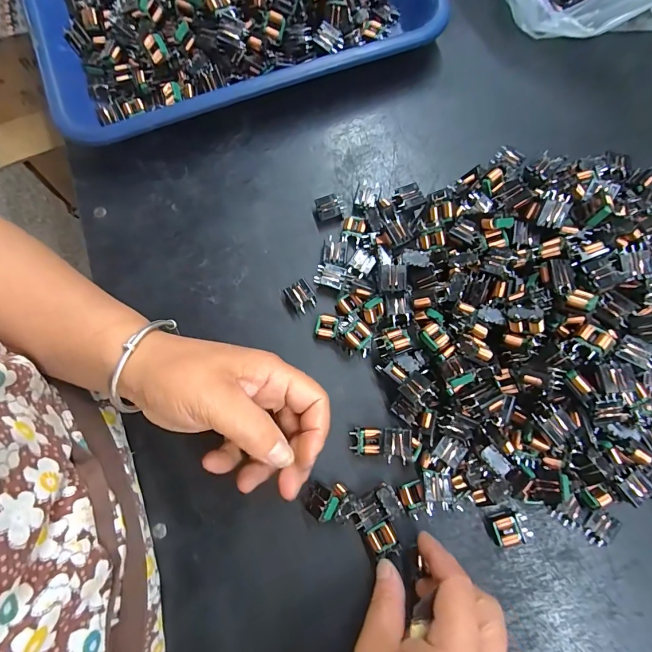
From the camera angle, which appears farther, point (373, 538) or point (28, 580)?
point (373, 538)

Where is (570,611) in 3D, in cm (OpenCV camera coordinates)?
(16.1, 18.8, 25.5)

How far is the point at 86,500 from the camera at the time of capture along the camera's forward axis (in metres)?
0.210

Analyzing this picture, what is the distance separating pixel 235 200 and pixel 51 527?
253 mm

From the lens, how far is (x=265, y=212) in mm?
322

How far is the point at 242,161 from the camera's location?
331 millimetres

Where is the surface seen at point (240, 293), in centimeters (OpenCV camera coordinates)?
(-6.7, -2.6, 30.7)

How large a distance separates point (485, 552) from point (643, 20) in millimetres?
474

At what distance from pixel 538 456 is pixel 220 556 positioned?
0.741 ft

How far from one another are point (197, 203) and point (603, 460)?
0.350m

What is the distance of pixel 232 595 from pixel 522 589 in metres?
0.194

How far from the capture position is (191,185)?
1.074ft

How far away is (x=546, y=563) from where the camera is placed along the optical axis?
261 mm

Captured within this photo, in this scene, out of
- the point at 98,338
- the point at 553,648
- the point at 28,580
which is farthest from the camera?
the point at 553,648

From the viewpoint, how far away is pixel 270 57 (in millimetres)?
321

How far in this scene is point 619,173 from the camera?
0.301 metres

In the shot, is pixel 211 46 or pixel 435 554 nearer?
pixel 435 554

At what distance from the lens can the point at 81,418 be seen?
0.851ft

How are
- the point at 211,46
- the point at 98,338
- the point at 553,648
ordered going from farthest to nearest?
1. the point at 211,46
2. the point at 553,648
3. the point at 98,338

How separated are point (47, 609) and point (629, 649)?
0.335m

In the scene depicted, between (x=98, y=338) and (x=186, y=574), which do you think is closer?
(x=98, y=338)

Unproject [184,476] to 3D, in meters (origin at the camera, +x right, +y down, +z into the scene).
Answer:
(-0.102, 0.108, 0.278)

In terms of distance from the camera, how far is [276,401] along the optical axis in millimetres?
234
